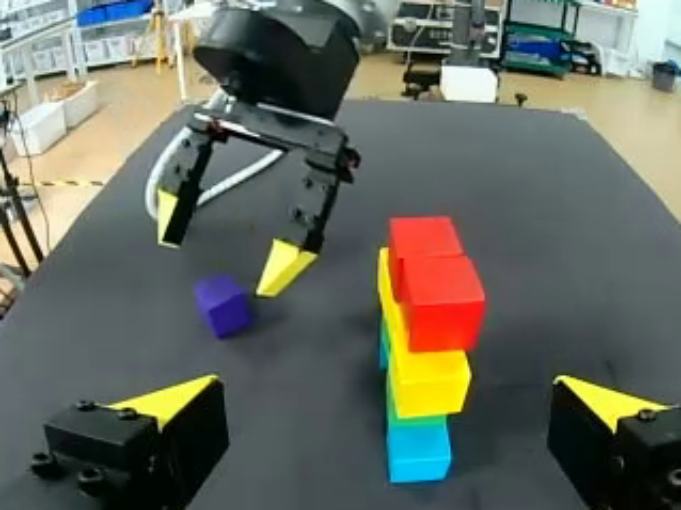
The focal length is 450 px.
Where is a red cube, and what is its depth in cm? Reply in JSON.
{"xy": [445, 299], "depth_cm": 17.9}
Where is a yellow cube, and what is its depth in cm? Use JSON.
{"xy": [430, 380], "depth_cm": 18.2}
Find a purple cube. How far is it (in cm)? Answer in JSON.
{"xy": [223, 304], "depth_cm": 28.7}
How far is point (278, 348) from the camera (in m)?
0.295
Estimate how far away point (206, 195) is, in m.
0.442
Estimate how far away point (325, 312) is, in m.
0.328
